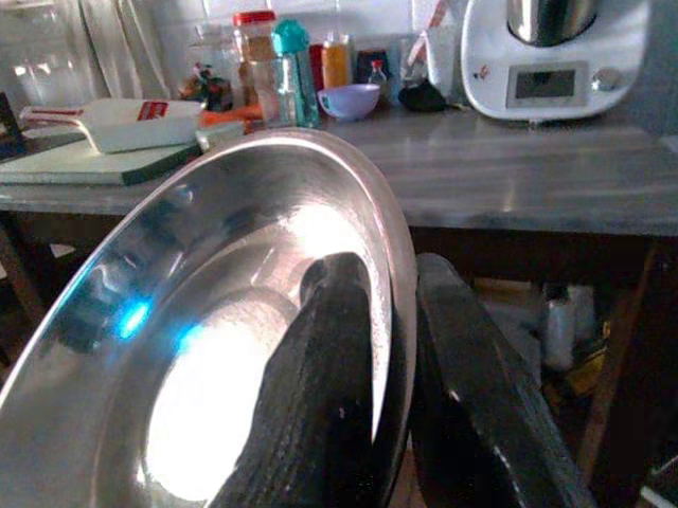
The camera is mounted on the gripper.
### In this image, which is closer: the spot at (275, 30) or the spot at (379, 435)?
spot at (379, 435)

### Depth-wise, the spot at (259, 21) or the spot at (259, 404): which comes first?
spot at (259, 404)

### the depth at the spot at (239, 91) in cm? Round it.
109

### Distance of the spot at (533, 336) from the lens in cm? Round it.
93

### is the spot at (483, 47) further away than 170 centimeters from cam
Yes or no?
no

